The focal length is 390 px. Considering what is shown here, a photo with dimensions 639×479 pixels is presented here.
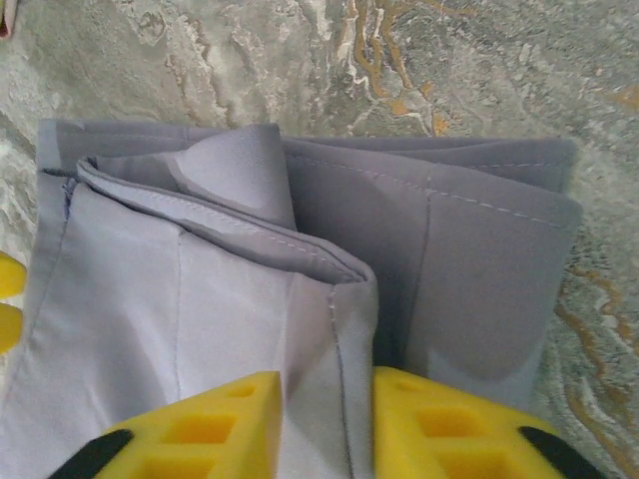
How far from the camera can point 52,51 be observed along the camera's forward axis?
0.794 ft

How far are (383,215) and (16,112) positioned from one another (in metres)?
0.283

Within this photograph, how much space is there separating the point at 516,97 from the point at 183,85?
14.3cm

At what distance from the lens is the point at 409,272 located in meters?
0.110

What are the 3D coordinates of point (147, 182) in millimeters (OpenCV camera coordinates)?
(-71, -24, 160)

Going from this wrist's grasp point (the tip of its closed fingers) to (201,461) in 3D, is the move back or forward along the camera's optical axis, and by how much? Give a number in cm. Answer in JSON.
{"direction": "back", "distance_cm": 3.5}

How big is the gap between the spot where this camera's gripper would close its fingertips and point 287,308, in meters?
0.023

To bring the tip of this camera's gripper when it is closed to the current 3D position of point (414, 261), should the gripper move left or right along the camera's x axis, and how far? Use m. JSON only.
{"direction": "right", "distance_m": 0.025}

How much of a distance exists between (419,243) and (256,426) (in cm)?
6.6

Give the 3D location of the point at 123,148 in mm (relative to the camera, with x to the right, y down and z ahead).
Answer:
(-90, -42, 176)

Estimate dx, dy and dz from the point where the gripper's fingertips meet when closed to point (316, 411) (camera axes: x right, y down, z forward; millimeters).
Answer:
(-2, 4, -4)

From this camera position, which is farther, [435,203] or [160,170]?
[160,170]

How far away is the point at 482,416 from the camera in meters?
0.067

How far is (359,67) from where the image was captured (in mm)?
135

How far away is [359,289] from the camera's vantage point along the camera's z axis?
0.089 meters

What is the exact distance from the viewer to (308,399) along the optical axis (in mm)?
90

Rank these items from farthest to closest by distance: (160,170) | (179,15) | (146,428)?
1. (179,15)
2. (160,170)
3. (146,428)

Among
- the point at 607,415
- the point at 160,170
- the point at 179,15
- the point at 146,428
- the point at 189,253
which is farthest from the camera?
the point at 179,15

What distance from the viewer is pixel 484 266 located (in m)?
0.103

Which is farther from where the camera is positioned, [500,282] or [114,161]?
[114,161]

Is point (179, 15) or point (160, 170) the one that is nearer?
point (160, 170)

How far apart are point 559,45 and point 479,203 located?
4.8 cm

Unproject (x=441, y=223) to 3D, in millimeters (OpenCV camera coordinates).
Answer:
(34, -5, 108)

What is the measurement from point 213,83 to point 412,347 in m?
0.138

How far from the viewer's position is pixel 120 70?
0.206 meters

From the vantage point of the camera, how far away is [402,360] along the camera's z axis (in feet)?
0.355
